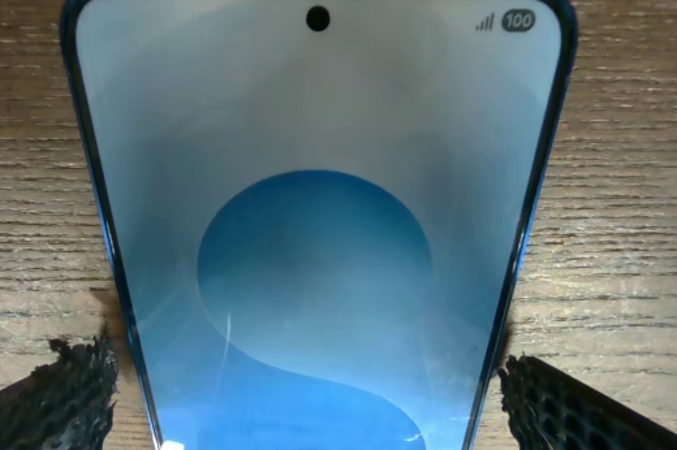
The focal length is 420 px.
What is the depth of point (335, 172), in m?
0.074
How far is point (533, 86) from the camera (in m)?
0.068
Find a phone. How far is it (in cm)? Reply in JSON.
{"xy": [319, 126], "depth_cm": 7.0}
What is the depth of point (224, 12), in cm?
6.2
